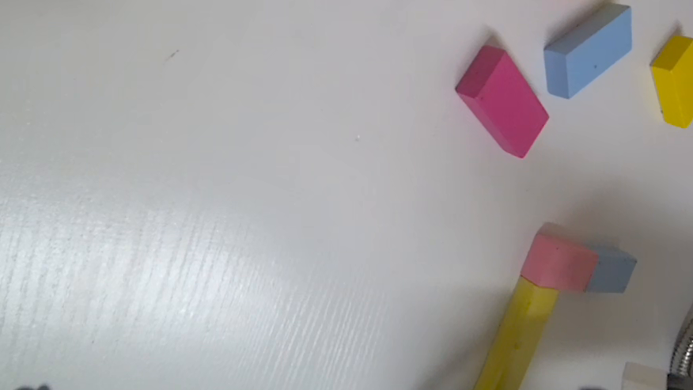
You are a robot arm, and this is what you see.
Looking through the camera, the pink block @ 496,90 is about 27.3 centimeters away.
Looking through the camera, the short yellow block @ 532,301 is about 34.7 centimeters away.
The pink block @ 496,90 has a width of 3.3 centimeters.
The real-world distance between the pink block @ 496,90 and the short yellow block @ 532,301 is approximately 15.4 centimeters.
